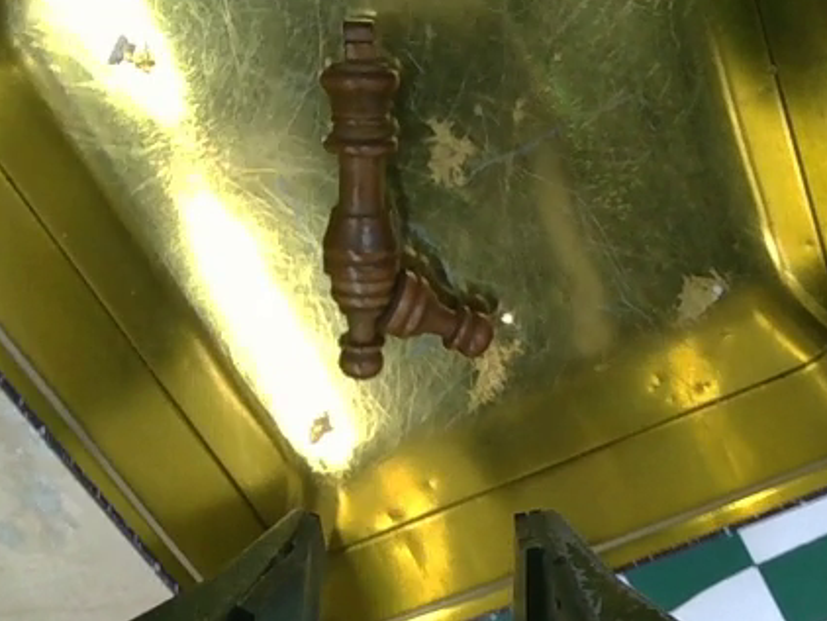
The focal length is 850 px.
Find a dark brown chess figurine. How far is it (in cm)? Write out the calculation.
Pixel: (389, 300)
Edges: (348, 20), (414, 336)
Apparent span = √((414 - 348)² + (336 - 20)²) = 323 px
Actual span ≈ 7.1 cm
Distance from the camera = focal length × actual span / apparent span = 850 × 7.1 / 323 = 18.7 cm
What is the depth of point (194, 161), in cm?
19.4
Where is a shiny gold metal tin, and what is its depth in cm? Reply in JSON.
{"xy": [42, 73], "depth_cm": 18.3}
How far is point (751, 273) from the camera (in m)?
0.213
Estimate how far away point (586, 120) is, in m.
0.194
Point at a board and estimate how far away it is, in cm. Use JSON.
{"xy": [804, 582], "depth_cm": 27.0}
